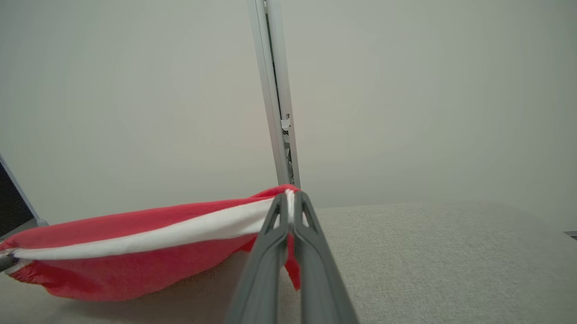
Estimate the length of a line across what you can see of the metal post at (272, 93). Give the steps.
True span ≈ 7.1 cm
Endpoints: (263, 95), (289, 91)
Span in the image = √((289 − 263)² + (95 − 91)²) = 26 px
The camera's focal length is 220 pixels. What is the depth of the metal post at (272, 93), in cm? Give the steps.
Depth = focal length × true span / span in the image = 220 × 7.1 / 26 = 60.1 cm
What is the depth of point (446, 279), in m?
0.22
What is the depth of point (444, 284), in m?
0.22
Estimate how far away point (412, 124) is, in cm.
58.1
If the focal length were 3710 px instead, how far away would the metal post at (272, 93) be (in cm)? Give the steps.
Depth = focal length × true span / span in the image = 3710 × 7.1 / 26 = 1013.1 cm
